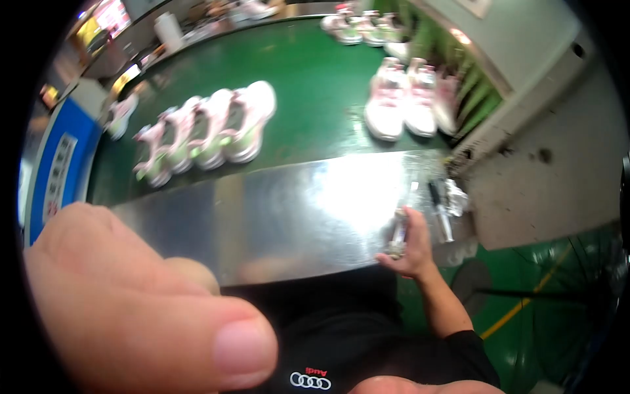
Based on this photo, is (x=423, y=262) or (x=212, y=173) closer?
(x=423, y=262)

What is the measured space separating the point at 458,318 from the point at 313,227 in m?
0.36

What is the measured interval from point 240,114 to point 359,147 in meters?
0.28

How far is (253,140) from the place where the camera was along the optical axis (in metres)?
0.43

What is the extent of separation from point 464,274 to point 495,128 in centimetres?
103.3

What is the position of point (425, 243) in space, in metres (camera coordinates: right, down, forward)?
(0.179, 0.074, 0.334)

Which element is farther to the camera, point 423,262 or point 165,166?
point 165,166

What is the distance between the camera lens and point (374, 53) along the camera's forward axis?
0.56 m

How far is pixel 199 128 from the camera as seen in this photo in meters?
0.36

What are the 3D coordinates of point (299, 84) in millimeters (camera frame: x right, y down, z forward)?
(-83, -362, 537)

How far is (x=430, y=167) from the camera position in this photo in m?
0.43

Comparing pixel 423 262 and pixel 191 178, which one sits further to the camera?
pixel 191 178

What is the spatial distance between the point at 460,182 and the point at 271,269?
0.48m

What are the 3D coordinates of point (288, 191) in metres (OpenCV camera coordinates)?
(-0.079, -0.024, 0.407)

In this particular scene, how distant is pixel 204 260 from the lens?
0.36 meters

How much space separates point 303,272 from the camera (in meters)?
0.36

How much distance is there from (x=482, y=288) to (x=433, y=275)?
3.450ft

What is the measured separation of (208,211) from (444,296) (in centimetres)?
52.9

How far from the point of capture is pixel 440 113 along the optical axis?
455 mm

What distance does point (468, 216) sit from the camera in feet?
1.30

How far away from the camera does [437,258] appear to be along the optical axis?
2.807 ft
